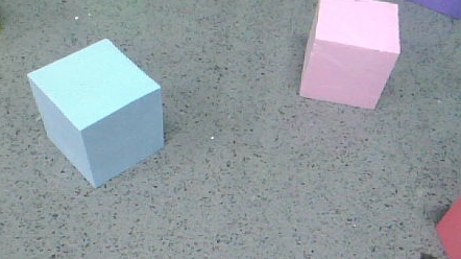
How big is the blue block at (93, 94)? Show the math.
Real size ≈ 8.2 cm
Endpoints: (69, 55), (135, 163)
Apparent size = √((135 − 69)² + (163 − 55)²) = 127 px
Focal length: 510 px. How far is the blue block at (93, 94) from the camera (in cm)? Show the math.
Distance = focal length × real size ÷ apparent size = 510 × 8.2 ÷ 127 = 32.9 cm
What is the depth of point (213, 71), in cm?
42.8
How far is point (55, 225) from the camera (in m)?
0.332
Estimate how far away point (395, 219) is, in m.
0.357
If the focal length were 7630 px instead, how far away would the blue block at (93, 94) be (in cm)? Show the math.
Distance = focal length × real size ÷ apparent size = 7630 × 8.2 ÷ 127 = 492.6 cm
